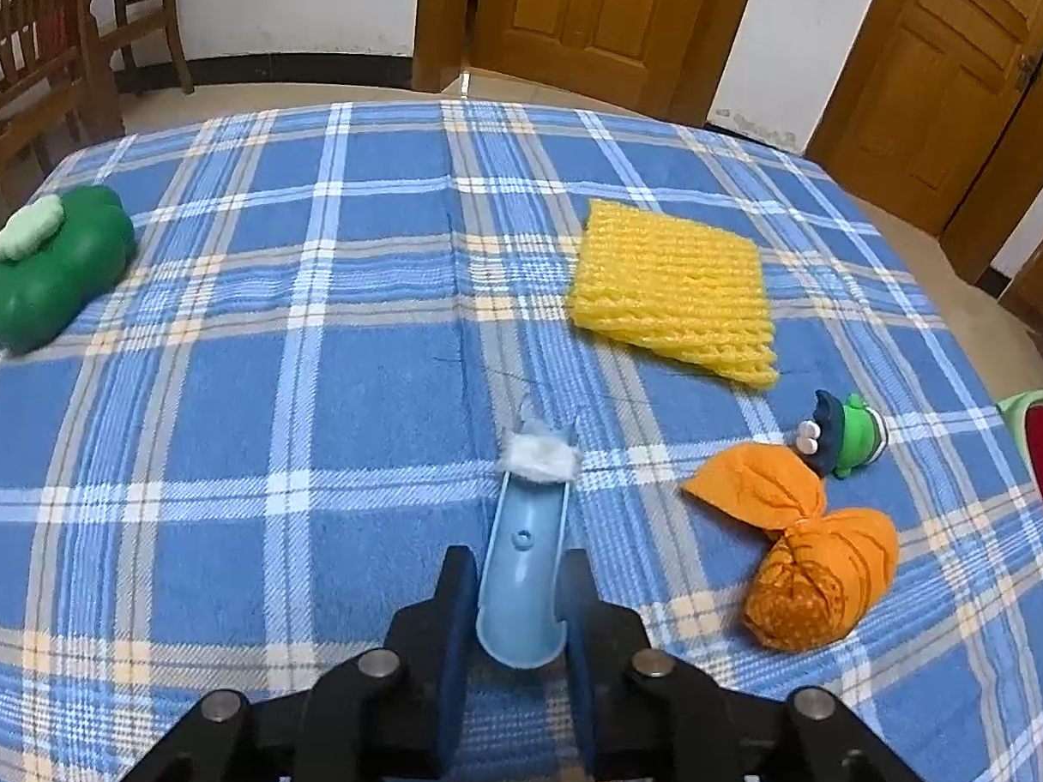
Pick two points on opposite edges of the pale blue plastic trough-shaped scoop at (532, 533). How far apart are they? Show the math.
True size ~ 1.7 cm
Edge pixels: (491, 531), (563, 536)
Size in pixels = sqrt((563 - 491)**2 + (536 - 531)**2) = 72 px
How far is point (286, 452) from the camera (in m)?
0.141
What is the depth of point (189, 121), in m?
1.310
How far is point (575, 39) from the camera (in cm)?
149.1
